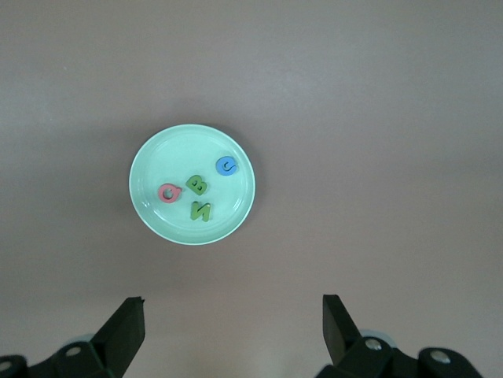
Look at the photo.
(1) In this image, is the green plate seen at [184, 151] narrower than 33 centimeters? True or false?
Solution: True
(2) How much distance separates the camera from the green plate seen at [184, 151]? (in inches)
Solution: I'd estimate 19 inches.
